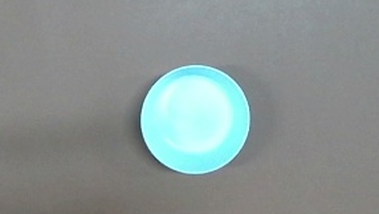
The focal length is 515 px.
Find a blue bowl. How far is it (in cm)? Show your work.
Location: (194, 120)
Edge pixels: (139, 120), (251, 120)
Apparent size = 251 - 139 = 112 px
Real size ≈ 12.6 cm
Depth = focal length × real size / apparent size = 515 × 12.6 / 112 = 57.9 cm
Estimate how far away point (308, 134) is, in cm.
60.9
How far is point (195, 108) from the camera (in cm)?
60.2
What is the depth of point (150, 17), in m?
0.58
